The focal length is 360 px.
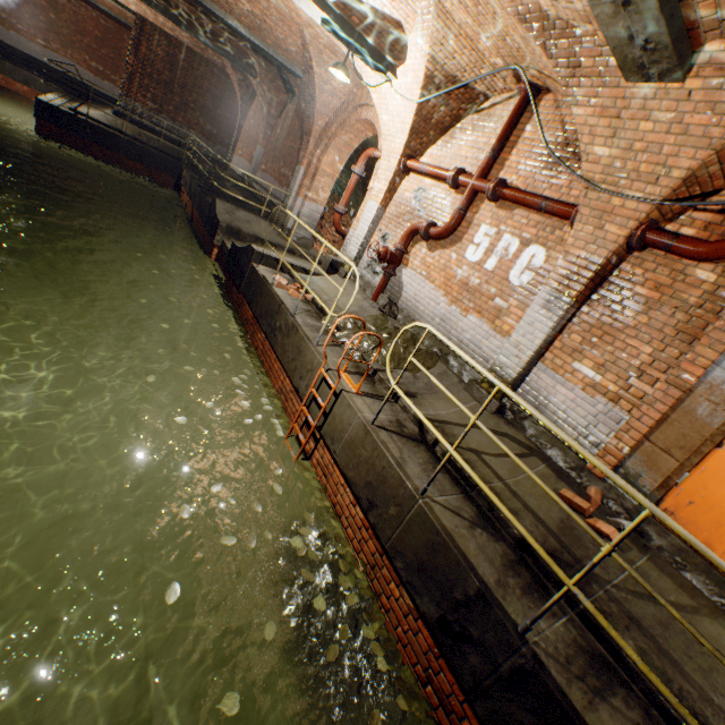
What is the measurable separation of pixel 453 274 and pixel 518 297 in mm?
1369

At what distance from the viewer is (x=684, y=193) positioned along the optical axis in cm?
386

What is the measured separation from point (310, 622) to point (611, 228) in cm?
598

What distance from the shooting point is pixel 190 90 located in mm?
16797

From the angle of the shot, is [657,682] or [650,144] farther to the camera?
[650,144]

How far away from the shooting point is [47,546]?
620cm

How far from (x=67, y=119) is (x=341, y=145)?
11.4m

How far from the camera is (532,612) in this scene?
2.83 metres

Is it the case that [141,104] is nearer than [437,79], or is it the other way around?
[437,79]

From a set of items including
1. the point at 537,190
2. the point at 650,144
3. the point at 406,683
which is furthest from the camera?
the point at 537,190

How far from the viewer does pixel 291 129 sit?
13328 millimetres

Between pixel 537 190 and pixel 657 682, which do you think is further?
pixel 537 190

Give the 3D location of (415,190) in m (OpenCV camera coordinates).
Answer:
(1.10, -3.59, 7.59)

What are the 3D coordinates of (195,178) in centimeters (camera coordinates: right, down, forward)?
(-670, -738, 1454)

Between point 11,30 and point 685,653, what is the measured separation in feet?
112

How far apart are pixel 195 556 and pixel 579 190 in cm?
857

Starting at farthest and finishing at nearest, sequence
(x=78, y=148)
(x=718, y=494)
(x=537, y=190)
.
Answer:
(x=78, y=148), (x=537, y=190), (x=718, y=494)

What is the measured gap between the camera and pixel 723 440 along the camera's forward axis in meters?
3.51

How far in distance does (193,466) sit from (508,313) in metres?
7.27

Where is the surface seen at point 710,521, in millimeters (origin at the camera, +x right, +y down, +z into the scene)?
(3350, 1531, 3486)

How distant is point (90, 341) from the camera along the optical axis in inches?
437

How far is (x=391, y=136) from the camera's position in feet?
25.3

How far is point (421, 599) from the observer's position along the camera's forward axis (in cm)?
319
